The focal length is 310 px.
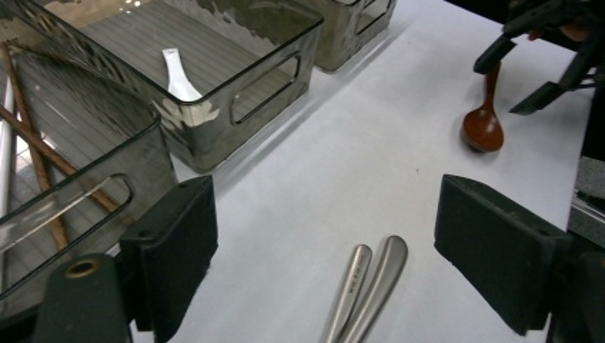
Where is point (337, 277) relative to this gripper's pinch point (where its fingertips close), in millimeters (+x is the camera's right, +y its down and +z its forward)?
(15, 66, 101)

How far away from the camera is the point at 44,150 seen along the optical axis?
0.223 meters

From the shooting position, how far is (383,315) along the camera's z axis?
0.204m

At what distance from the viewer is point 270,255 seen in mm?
217

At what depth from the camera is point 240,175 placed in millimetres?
252

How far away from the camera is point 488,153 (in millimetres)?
304

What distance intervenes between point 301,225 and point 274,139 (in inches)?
3.37

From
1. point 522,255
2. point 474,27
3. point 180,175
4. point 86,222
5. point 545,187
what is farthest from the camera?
point 474,27

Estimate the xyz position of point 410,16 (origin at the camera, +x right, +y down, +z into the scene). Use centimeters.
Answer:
(15.6, -22.4, 44.4)

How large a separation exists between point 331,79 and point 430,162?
5.36 inches

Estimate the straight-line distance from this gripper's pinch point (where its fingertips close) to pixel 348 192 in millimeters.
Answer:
146

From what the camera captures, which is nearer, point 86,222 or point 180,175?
point 86,222

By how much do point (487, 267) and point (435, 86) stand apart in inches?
12.63

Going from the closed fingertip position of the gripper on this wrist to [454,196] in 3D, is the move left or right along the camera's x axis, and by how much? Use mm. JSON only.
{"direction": "right", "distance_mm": 35}

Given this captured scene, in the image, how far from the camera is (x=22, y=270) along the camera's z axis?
0.619ft

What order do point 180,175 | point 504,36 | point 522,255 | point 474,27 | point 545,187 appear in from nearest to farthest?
point 522,255 → point 180,175 → point 545,187 → point 504,36 → point 474,27

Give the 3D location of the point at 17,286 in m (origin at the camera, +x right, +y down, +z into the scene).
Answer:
(-0.145, 0.058, 0.157)

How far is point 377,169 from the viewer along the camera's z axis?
0.899 ft

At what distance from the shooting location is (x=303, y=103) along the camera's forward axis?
309 mm

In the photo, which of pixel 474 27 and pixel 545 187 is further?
pixel 474 27

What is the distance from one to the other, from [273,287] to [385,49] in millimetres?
318

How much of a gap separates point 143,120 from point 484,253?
0.194 m

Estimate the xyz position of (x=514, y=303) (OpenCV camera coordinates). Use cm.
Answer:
(5.0, 3.1, 7.2)

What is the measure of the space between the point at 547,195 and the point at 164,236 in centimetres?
33.3

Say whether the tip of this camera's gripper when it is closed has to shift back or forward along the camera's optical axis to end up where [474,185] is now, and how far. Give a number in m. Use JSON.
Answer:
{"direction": "back", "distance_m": 0.025}

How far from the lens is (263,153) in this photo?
267 mm
